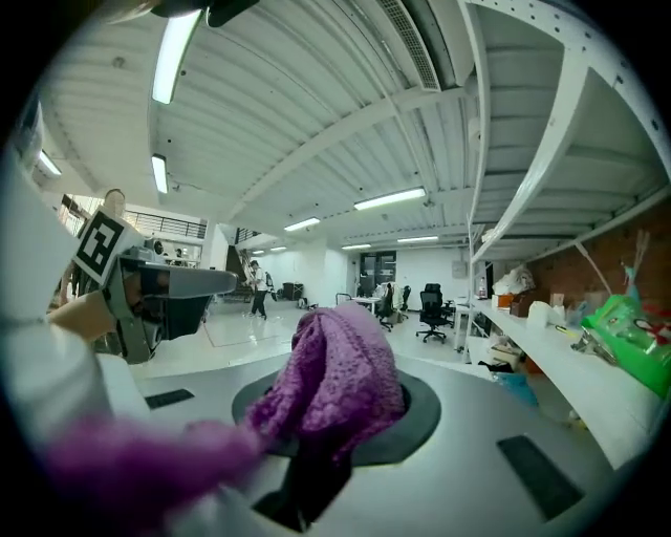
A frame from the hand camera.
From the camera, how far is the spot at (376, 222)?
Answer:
4498 mm
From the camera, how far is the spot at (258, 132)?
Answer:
1486 mm
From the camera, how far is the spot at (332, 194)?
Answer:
3073 mm
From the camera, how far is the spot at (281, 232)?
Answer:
5119 mm
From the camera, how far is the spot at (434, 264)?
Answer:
5019 mm
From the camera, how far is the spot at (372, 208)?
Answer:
3576 mm
